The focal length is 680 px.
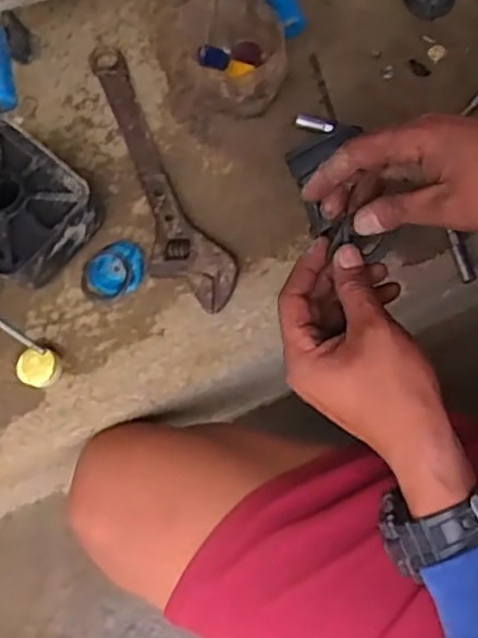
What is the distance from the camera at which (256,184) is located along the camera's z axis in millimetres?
638

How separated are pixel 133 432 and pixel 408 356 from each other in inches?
11.54

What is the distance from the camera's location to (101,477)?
22.50 inches

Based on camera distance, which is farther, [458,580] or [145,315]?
[145,315]

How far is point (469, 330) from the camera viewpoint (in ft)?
2.770

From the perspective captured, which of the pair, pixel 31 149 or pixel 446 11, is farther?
pixel 446 11

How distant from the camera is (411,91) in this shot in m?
0.652

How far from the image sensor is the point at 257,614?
50.5 cm

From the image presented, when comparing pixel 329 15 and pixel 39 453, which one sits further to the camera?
pixel 329 15

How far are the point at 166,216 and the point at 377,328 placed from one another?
0.958ft

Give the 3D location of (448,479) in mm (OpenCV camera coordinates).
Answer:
(116, 86, 378)

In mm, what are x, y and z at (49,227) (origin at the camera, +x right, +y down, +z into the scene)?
(-157, -80, 587)

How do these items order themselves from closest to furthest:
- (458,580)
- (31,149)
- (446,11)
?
(458,580) → (31,149) → (446,11)

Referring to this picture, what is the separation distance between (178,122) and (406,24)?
0.267 metres

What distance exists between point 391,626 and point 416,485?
14.2 cm

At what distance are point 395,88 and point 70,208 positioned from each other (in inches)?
13.27

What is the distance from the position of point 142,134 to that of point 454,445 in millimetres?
427

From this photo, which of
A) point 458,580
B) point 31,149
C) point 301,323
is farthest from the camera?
point 31,149

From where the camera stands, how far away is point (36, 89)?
682 millimetres

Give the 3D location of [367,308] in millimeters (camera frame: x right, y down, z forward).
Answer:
(79, -7, 409)

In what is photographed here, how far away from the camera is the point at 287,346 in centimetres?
41.6

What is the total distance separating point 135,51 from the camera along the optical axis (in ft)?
2.231

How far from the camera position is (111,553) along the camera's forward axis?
57.0 centimetres
